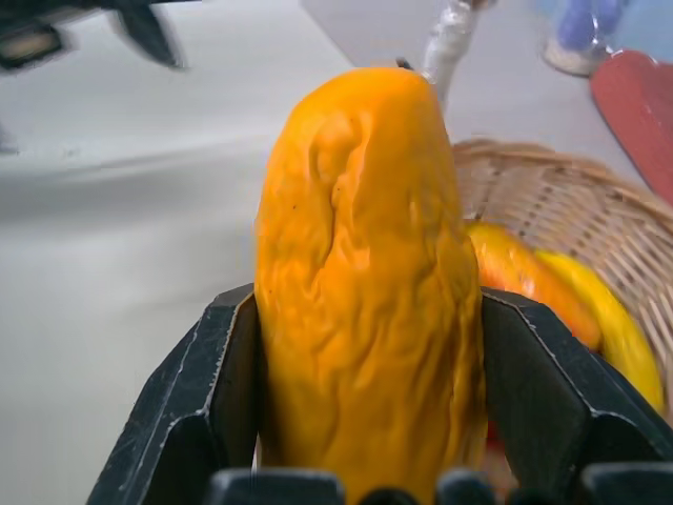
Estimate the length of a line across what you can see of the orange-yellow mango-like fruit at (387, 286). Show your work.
Actual size ≈ 4.5 cm
Edge pixels: (256, 292), (478, 283)
Size in pixels = √((478 - 256)² + (292 - 283)²) = 222 px
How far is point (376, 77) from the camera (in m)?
0.083
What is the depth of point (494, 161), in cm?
24.9
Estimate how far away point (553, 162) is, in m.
0.244
